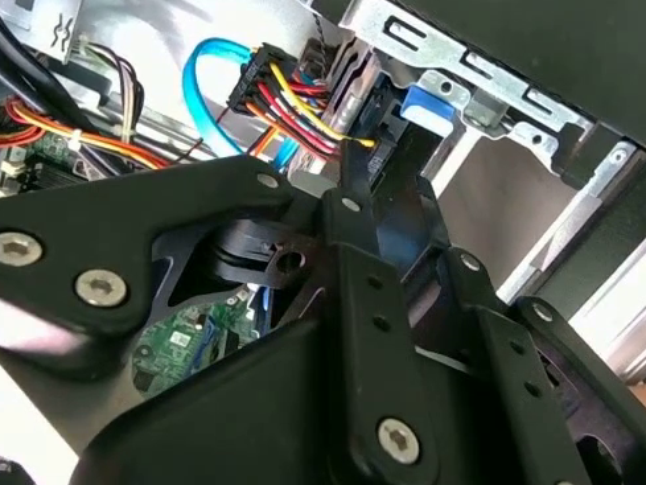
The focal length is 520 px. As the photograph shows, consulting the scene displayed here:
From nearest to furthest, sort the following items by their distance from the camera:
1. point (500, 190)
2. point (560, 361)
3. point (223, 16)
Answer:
1. point (560, 361)
2. point (500, 190)
3. point (223, 16)

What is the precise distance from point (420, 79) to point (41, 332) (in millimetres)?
127

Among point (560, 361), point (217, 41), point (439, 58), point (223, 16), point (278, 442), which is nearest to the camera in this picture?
point (278, 442)

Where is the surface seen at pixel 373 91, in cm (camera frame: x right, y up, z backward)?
(1.7, 5.1, -17.4)

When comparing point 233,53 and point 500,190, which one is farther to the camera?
point 500,190

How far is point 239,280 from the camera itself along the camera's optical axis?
11.1cm

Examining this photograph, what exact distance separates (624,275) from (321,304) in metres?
0.38

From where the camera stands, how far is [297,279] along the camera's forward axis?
0.367 ft

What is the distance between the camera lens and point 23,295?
0.216 ft

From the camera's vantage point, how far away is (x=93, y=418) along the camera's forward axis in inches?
2.65

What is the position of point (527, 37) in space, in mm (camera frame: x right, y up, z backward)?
(55, 55, -135)

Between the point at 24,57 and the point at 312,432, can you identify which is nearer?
the point at 312,432

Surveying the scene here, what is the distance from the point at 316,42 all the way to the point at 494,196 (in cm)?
12.5

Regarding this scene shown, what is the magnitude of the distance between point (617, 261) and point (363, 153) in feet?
0.32

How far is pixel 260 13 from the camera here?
292 mm

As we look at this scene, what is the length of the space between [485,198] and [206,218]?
20.5 cm

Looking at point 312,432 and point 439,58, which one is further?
point 439,58

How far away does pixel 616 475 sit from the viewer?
93 mm

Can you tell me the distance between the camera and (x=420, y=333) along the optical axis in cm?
11.9

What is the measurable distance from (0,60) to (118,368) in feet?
0.59

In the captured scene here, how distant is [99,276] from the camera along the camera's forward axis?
0.239 ft

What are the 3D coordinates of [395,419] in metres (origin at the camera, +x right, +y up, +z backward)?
(0.010, -0.023, -0.069)

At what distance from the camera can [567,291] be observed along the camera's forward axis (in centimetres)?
17.9
